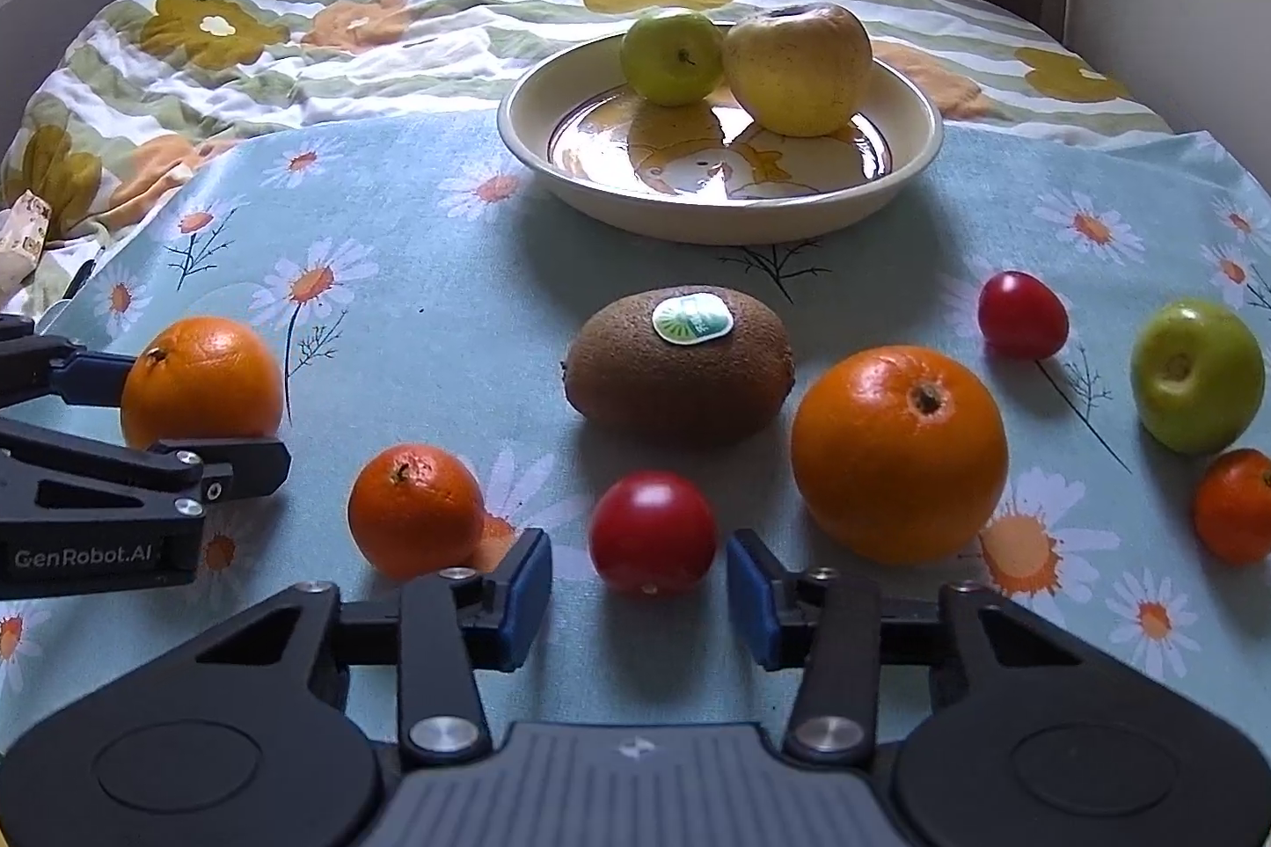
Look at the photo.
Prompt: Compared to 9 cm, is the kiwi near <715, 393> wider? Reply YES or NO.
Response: NO

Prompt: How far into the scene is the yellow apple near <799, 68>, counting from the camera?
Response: 25.4 cm

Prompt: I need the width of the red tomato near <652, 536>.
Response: 2.9 cm

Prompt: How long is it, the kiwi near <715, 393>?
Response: 6.5 cm

